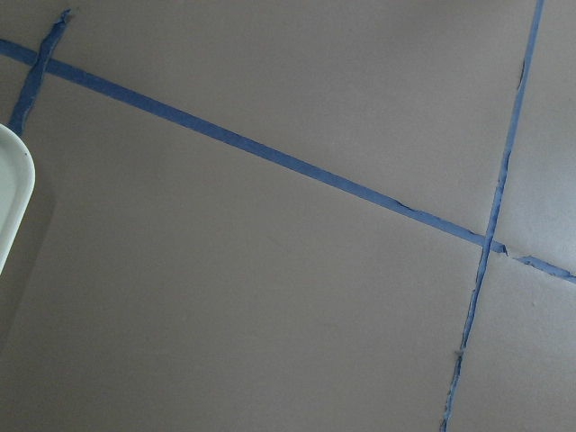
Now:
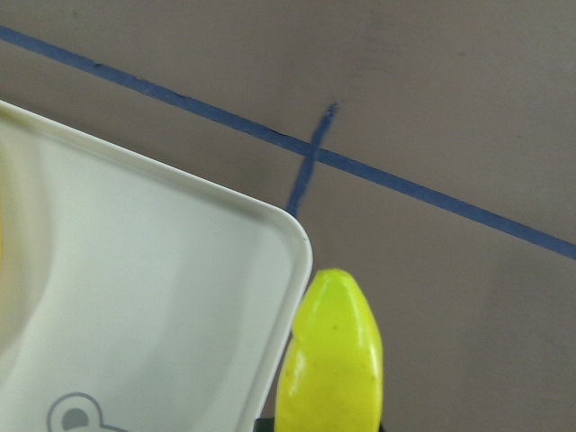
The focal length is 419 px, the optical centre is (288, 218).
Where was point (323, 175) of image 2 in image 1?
[53, 87]
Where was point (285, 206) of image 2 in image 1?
[9, 120]
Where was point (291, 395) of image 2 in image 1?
out of view
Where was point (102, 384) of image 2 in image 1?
out of view
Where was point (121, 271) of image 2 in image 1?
out of view
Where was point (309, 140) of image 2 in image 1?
[36, 49]
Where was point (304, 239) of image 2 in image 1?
[26, 154]
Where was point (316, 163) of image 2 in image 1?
[45, 74]
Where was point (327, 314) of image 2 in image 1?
out of view
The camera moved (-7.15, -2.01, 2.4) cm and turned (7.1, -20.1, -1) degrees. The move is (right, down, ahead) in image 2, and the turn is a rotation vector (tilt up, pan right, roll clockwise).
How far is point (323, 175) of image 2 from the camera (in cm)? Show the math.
Same point in image 1: (53, 87)
Lens distortion: small
Corrected for the turn = (53, 87) rotated by (-7.1, 20.1, 1) degrees = (226, 152)
Shift in x = 226 - 323 = -97 px
Pixels from centre = 226 - 288 = -62 px
Depth = (focal length × move right - pixels from centre × move ahead) / shift = (419 × (-7.15) - (-62) × 2.4) / (-97) = (-2995.85 - (-148.8)) / (-97) = -2847.05 / (-97) = 29.4 cm
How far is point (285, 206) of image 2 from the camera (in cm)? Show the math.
Same point in image 1: (9, 120)
Lens distortion: small
Corrected for the turn = (9, 120) rotated by (-7.1, 20.1, 1) degrees = (191, 181)
Shift in x = 191 - 285 = -94 px
Pixels from centre = 191 - 288 = -97 px
Depth = (focal length × move right - pixels from centre × move ahead) / shift = (419 × (-7.15) - (-97) × 2.4) / (-94) = (-2995.85 - (-232.8)) / (-94) = -2763.05 / (-94) = 29.4 cm
